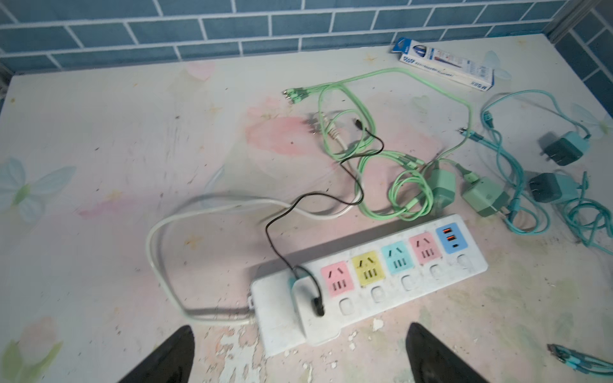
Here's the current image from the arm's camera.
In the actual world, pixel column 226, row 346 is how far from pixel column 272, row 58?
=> 47 cm
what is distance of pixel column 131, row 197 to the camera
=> 31 cm
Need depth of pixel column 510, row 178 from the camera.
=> 37 cm
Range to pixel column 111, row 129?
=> 35 cm
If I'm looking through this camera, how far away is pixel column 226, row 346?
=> 26 cm
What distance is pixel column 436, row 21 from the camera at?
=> 47 cm
